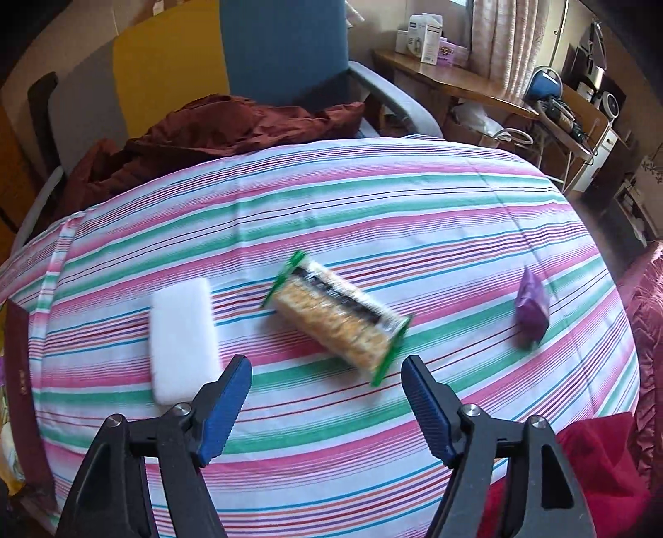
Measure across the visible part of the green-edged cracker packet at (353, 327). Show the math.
Physical size ≈ 10.8 cm
Endpoints: (275, 280), (397, 354)
Size in the image = √((397 − 275)² + (354 − 280)²) = 143 px
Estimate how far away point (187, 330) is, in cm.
17.4
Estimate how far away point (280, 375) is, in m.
0.18
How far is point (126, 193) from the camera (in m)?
0.28
